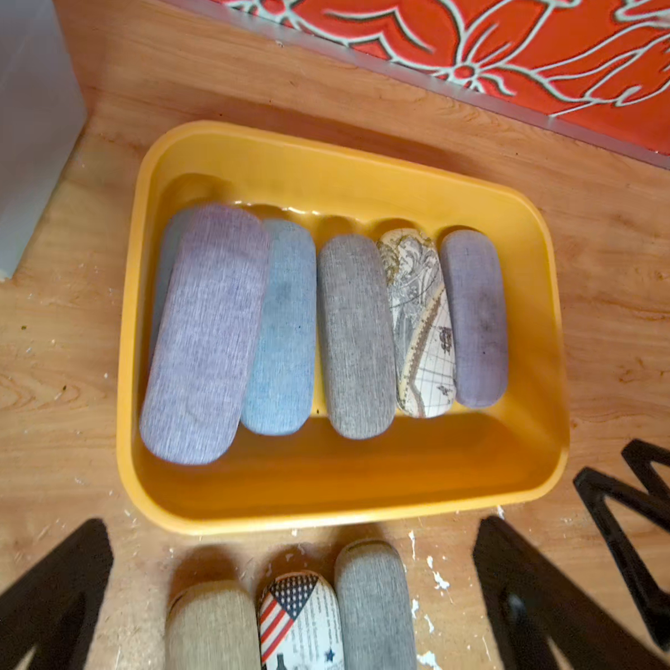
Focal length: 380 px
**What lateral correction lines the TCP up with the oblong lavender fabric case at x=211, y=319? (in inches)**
I'd say 1.9 inches to the left.

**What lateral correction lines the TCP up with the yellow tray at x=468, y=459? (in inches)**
I'd say 6.6 inches to the right.

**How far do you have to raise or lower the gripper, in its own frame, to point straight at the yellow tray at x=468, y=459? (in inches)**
Move 6.8 inches down.

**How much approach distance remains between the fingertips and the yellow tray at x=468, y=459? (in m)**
0.196 meters or so.

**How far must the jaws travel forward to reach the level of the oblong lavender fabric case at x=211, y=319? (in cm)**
Approximately 15.7 centimeters.

